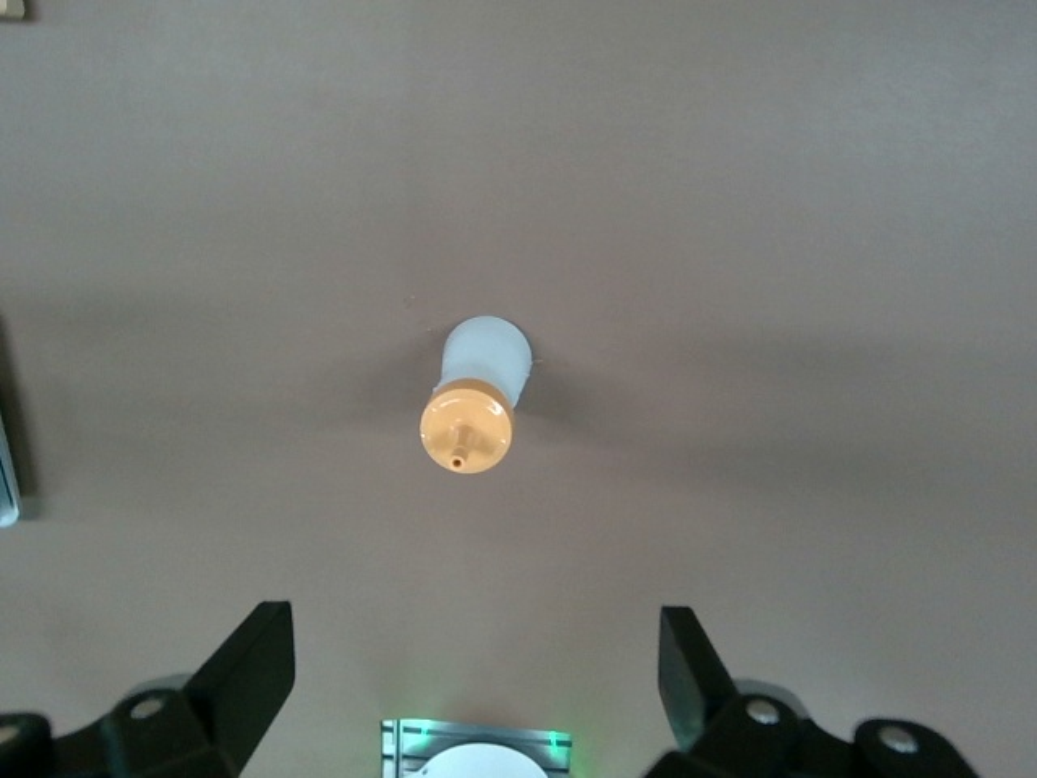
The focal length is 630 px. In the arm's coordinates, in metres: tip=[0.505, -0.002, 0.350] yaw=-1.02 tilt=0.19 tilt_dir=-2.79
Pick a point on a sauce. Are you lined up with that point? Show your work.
Sauce: at (473, 407)
Spot straight below the gripper: (520, 337)
Error right in the image ≈ -0.022 m
Error up in the image ≈ -0.010 m
Image right, in the arm's axes = (cos(yaw), sin(yaw)) = (cos(-1.02), sin(-1.02)) = (0.523, -0.852)
Image up, in the arm's axes = (-sin(yaw), cos(yaw)) = (0.852, 0.523)
Move = error right × image right + error up × image up = -0.022 × (0.523, -0.852) + (-0.010) × (0.852, 0.523) = (-0.020, 0.014) m
Goal = tip + move = (0.505, -0.002) + (-0.020, 0.014) = (0.485, 0.012) m
Length of the move = √((-0.020)² + 0.014²) = 0.024 m
Lined up (within 0.02 m)? 0.024 ≥ 0.02, so no
